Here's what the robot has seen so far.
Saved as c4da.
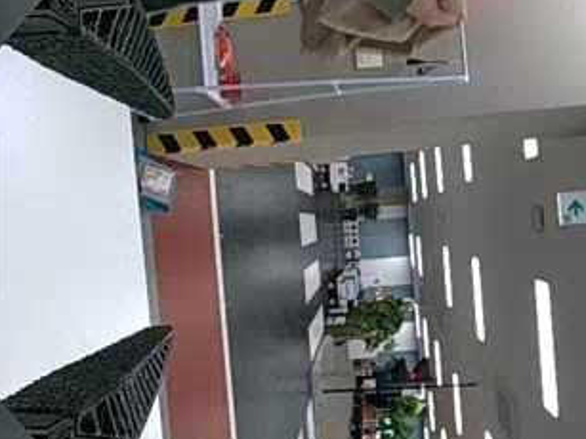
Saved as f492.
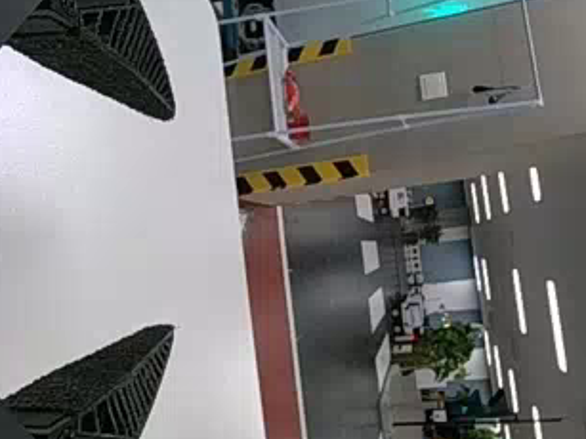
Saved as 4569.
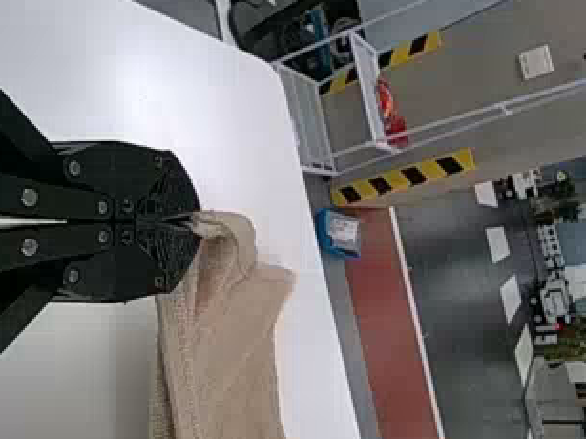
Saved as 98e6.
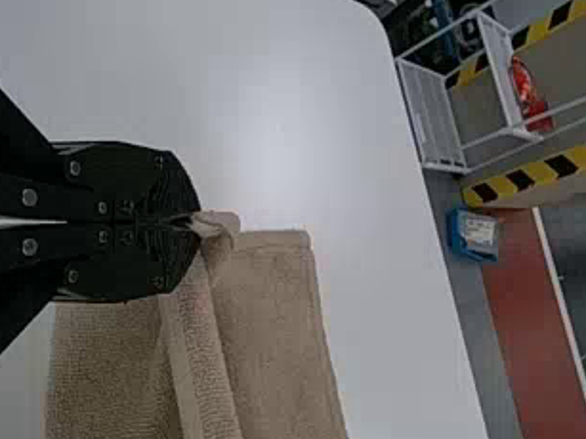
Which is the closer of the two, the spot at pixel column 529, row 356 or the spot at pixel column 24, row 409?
the spot at pixel column 24, row 409
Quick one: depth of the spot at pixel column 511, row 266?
2.19 m
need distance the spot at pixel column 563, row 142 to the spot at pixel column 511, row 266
0.80 m
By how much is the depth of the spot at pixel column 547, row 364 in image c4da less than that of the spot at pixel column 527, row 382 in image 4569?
2.29 m
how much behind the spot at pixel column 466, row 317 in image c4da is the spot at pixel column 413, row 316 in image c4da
1.89 m
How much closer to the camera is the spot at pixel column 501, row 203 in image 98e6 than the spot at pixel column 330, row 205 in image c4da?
6.98 m
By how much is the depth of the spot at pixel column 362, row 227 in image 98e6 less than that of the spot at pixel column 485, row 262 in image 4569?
5.07 m
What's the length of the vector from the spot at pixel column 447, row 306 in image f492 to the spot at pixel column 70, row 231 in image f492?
9.15 m
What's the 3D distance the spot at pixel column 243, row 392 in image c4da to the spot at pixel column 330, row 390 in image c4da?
3.62 m
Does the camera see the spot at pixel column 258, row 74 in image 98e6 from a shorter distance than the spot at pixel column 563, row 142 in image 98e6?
yes
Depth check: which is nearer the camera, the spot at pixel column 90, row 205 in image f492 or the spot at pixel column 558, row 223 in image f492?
the spot at pixel column 90, row 205 in image f492
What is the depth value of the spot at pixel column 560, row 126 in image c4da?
2.19 m
